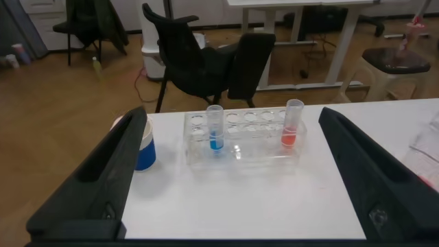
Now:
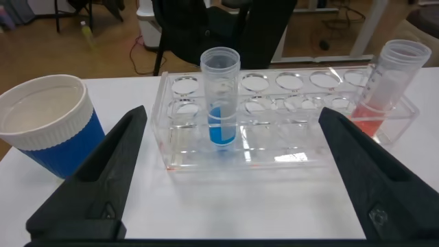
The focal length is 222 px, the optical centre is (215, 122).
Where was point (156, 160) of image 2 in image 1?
[181, 160]
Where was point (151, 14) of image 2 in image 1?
[155, 51]
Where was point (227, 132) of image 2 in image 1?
[219, 143]
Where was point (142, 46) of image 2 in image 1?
[145, 77]
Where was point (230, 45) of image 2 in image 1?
[222, 81]
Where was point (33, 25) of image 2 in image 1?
[46, 59]
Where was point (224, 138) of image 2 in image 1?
[217, 146]
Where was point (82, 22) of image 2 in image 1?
[94, 58]
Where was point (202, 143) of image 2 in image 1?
[206, 149]
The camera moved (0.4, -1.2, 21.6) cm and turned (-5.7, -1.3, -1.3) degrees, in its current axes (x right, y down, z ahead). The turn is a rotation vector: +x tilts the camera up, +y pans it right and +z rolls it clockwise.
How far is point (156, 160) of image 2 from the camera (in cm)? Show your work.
Match in image 1: (181, 160)
Lens distortion: small
Without the rotation = (181, 160) rotated by (5.7, 1.3, 1.3) degrees = (186, 137)
Shift in x = 186 - 156 = 30 px
Pixels from centre = 186 - 215 = -29 px
Depth = (focal length × move right - pixels from centre × move ahead) / shift = (222 × 0.4 - (-29) × 21.6) / 30 = (88.8 - (-626.4)) / 30 = 715.2 / 30 = 23.8 cm
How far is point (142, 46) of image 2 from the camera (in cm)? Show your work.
Match in image 1: (145, 77)
Lens distortion: small
Without the rotation = (145, 77) rotated by (5.7, 1.3, 1.3) degrees = (150, 52)
Shift in x = 150 - 142 = 8 px, too small to triangulate
Depth by eye ≈ 190.2 cm
